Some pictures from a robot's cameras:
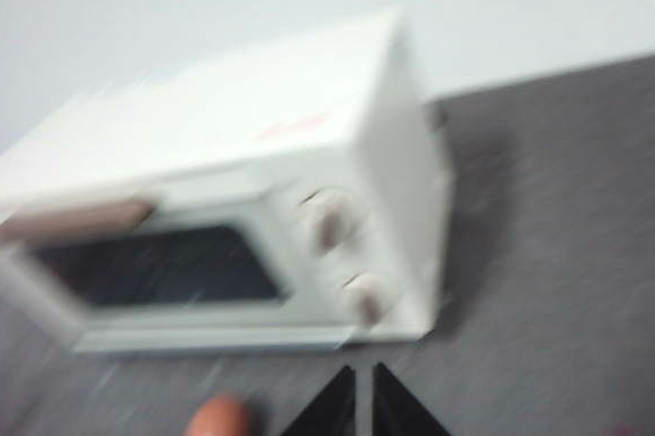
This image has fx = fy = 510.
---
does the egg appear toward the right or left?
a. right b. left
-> b
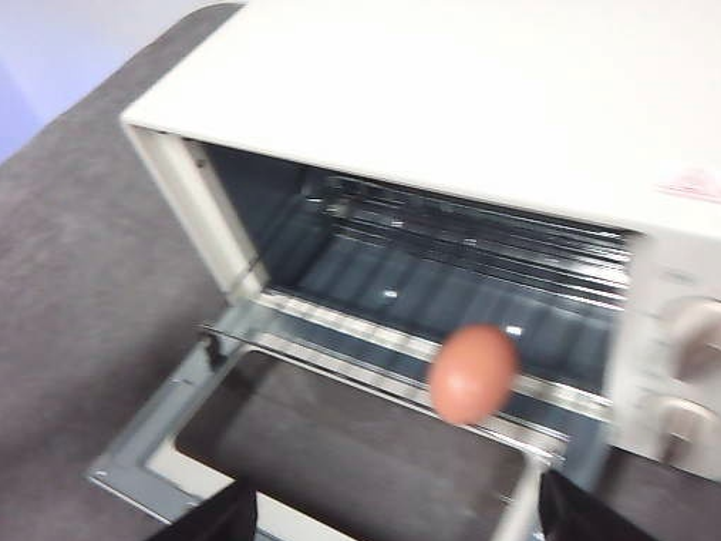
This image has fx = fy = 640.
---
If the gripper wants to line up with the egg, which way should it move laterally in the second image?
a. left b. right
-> b
